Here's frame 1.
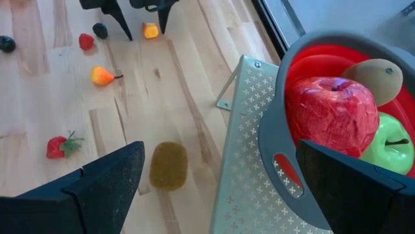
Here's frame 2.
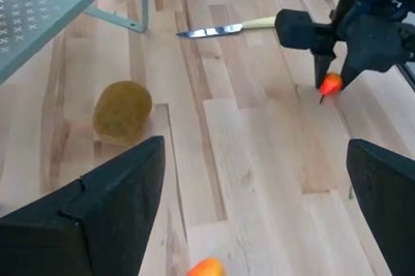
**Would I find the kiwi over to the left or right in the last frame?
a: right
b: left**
b

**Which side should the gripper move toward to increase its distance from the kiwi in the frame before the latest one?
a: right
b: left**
b

